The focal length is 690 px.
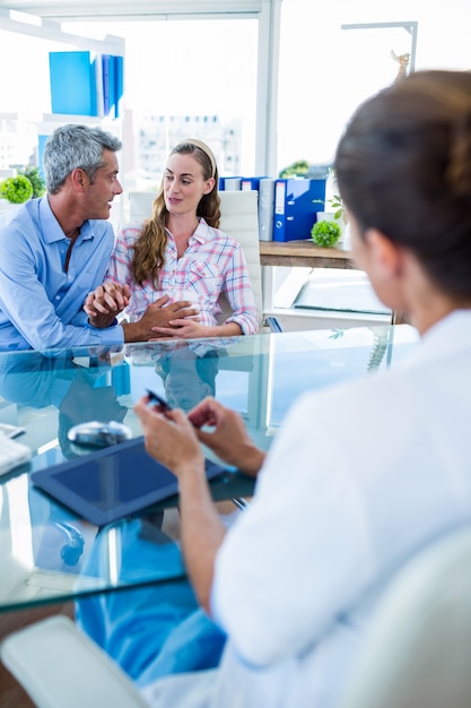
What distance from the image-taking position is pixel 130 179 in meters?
4.62

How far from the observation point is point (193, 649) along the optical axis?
1010mm

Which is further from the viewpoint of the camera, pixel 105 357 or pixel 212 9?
pixel 212 9

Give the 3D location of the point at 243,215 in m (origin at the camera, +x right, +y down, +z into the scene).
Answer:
(0.04, -0.62, 3.11)

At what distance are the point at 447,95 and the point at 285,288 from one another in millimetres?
4120

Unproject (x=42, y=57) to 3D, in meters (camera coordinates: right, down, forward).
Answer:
(-1.13, -1.74, 4.05)

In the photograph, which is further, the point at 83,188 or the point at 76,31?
the point at 76,31

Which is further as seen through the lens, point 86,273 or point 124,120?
point 124,120

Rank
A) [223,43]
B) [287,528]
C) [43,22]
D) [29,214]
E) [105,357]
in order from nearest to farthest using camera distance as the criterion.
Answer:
1. [287,528]
2. [105,357]
3. [29,214]
4. [43,22]
5. [223,43]

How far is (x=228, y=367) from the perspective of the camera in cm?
186

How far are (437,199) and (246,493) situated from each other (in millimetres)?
674

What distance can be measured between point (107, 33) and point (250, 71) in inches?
36.1

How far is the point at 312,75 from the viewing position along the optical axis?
4.17 meters

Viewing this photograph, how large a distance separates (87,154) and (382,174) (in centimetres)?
205

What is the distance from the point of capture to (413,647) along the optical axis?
1.85 feet

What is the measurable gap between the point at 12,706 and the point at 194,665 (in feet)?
3.04

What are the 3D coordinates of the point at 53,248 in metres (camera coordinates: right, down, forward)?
(-0.67, -0.39, 2.54)

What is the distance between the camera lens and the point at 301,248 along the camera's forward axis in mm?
3566

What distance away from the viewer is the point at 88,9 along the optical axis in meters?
4.34

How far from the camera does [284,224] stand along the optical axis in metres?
3.77

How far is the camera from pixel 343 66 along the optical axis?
162 inches

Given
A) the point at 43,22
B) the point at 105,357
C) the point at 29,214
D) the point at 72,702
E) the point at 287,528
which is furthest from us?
the point at 43,22

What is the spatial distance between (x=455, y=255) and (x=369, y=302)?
396 cm
